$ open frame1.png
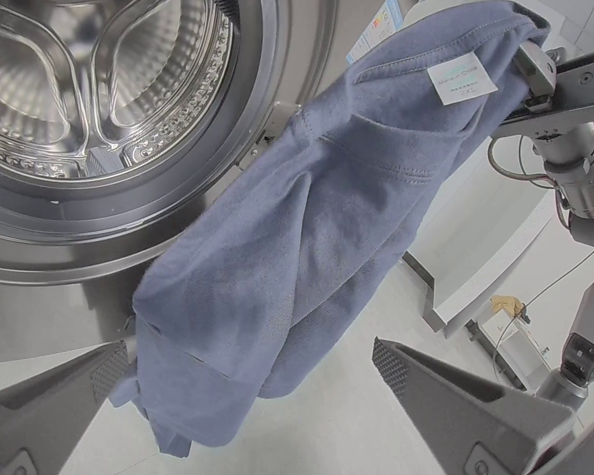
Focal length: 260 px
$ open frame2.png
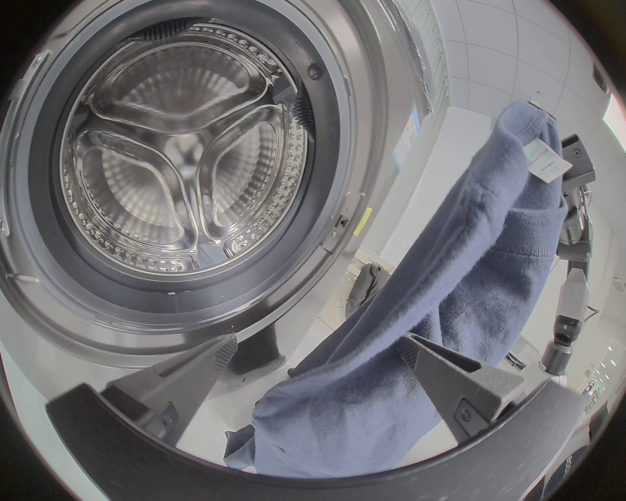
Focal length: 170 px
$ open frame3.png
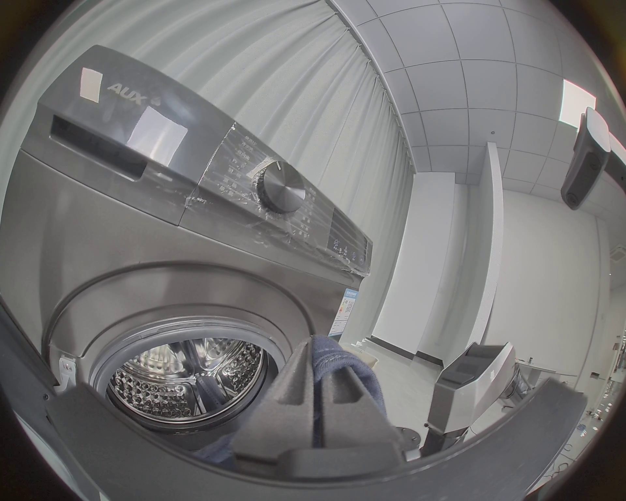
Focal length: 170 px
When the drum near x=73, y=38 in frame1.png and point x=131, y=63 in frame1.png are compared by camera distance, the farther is point x=131, y=63 in frame1.png.
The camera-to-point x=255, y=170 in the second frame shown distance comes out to 40.9 centimetres.
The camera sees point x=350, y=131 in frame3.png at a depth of 109.5 centimetres.
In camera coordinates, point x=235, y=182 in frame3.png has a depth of 14.8 centimetres.
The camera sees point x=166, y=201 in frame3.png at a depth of 11.2 centimetres.
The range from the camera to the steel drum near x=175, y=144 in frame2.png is 24.5 centimetres.
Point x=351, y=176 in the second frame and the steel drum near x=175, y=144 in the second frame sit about 34.8 centimetres from each other.
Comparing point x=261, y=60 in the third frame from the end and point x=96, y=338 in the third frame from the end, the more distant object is point x=96, y=338 in the third frame from the end.
